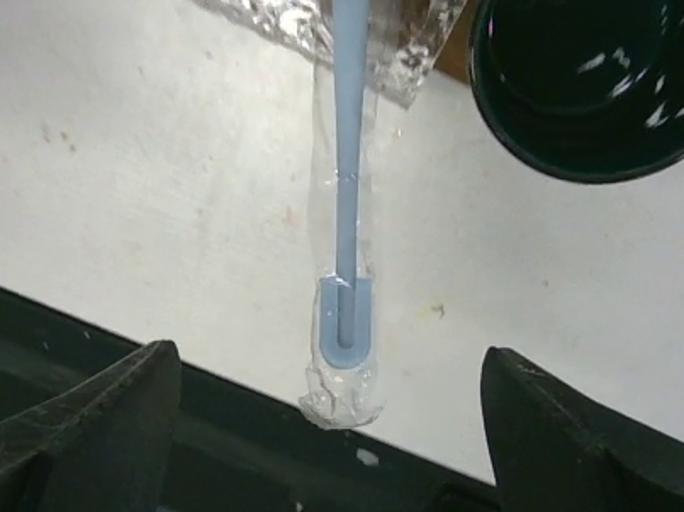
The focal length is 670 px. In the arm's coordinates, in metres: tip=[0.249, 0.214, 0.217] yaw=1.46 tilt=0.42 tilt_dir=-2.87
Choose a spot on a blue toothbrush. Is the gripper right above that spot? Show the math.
Blue toothbrush: at (342, 292)
Spot straight below the gripper: (365, 236)
Gap right in the image: about -0.006 m
Gap up in the image: about -0.013 m
Image right, in the arm's axes = (cos(yaw), sin(yaw)) = (cos(1.46), sin(1.46)) = (0.111, 0.994)
Image up, in the arm's axes = (-sin(yaw), cos(yaw)) = (-0.994, 0.111)
Move = gap right * image right + gap up * image up = -0.006 * (0.111, 0.994) + (-0.013) * (-0.994, 0.111) = (0.012, -0.007) m
New position = tip + move = (0.249, 0.214) + (0.012, -0.007) = (0.261, 0.207) m
Distance to move = sqrt(0.012^2 + (-0.007)^2) = 0.014 m
Lined up (within 0.02 m)? 0.014 < 0.02, so yes
